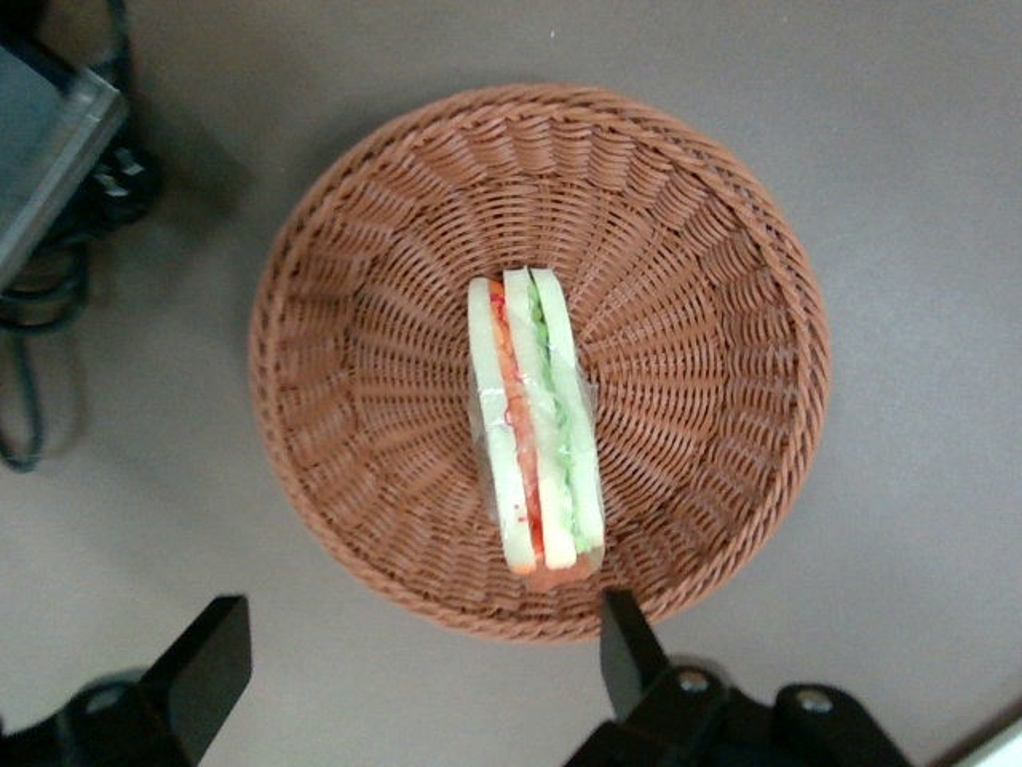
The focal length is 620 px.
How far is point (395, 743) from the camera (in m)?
0.452
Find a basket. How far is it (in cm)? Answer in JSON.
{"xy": [679, 264], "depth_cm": 33.0}
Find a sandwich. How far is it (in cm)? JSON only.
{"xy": [540, 464], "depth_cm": 28.9}
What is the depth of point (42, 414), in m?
0.400
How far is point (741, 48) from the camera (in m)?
0.317
